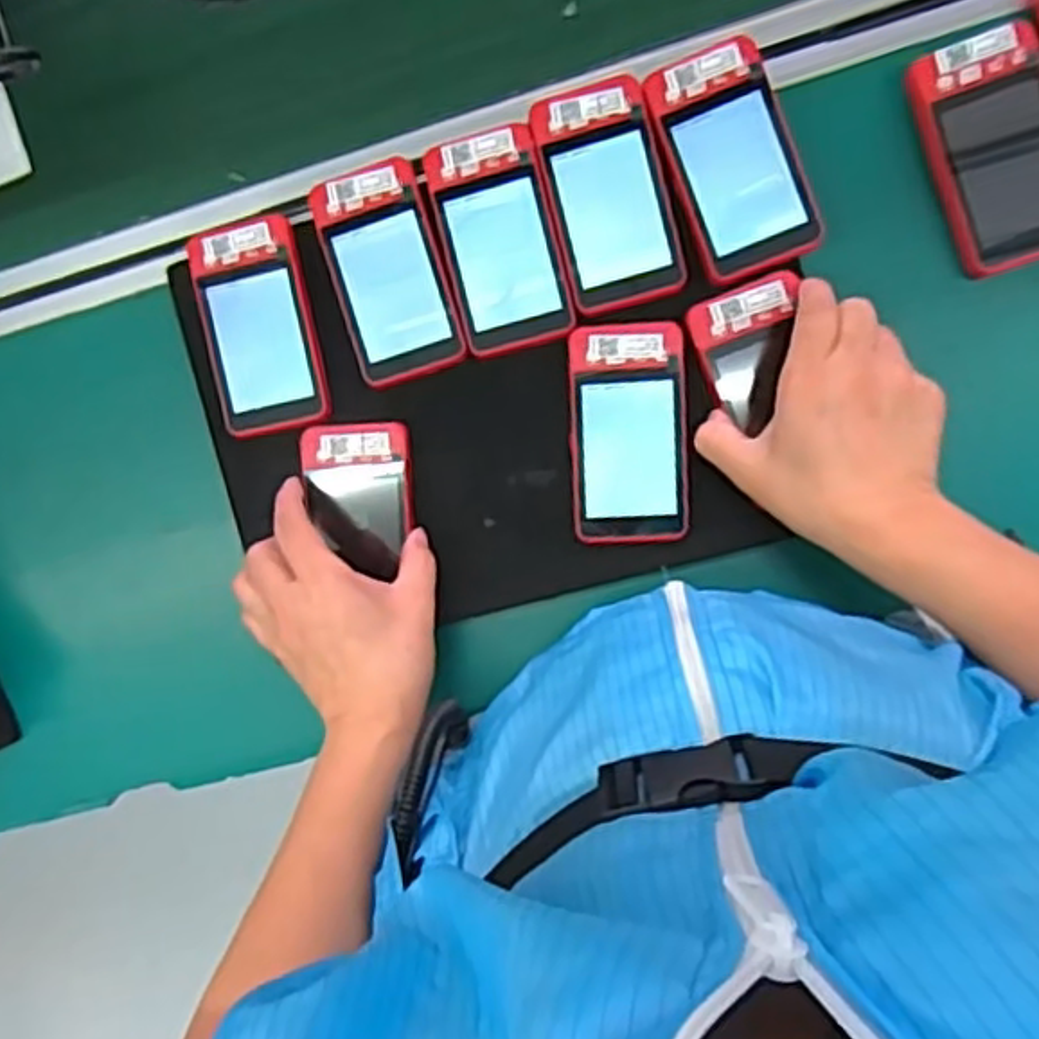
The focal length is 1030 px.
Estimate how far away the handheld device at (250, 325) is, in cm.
59.9
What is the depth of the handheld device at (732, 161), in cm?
55.0
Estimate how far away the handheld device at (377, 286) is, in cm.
58.3
